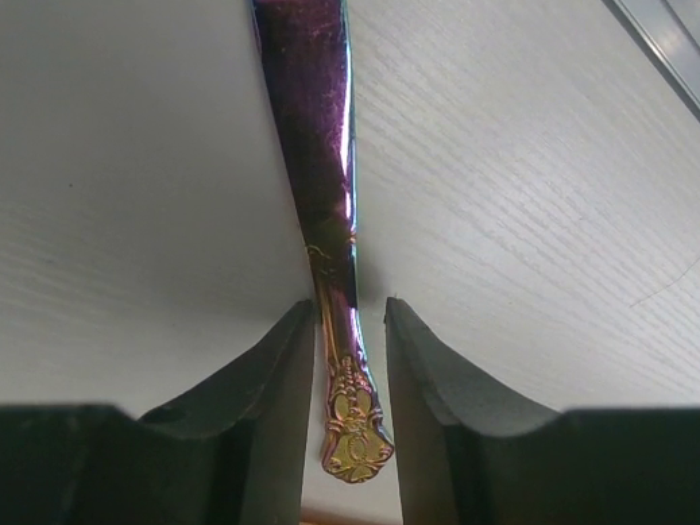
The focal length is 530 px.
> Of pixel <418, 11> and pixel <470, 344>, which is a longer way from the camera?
pixel <470, 344>
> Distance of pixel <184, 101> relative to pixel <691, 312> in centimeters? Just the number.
19.1
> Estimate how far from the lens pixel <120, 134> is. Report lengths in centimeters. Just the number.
11.1
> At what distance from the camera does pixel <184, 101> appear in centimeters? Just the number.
11.0
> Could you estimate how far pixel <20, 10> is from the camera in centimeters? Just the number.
9.4
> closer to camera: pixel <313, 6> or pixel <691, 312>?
pixel <313, 6>
